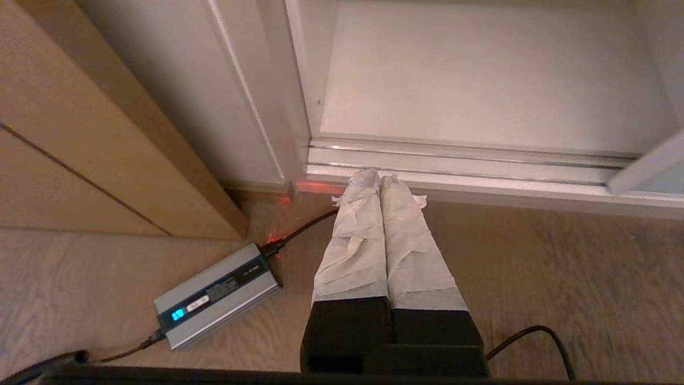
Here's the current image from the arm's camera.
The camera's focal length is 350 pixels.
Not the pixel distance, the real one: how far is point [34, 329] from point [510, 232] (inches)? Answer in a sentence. The straight-line distance between point [34, 329] and point [510, 232] is 38.1 in.
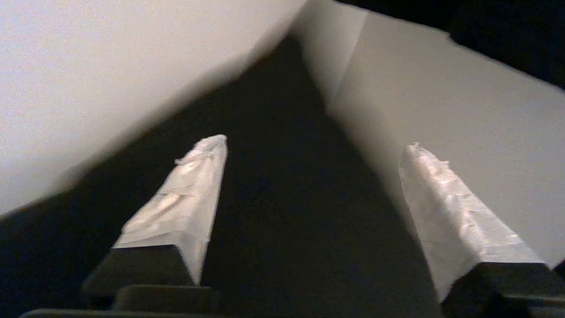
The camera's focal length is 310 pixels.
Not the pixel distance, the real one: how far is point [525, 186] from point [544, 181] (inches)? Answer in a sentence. The straight-line distance between point [525, 186] and point [544, 181] is 1.0 in.
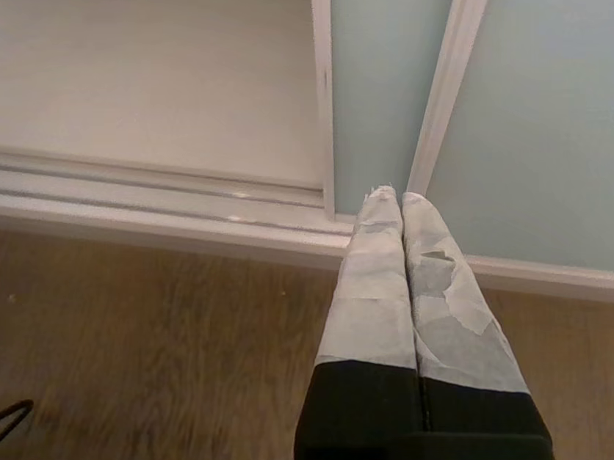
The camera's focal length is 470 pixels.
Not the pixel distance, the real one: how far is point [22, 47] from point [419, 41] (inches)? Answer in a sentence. The straight-line distance between point [22, 47] and point [419, 41] is 30.8 in.
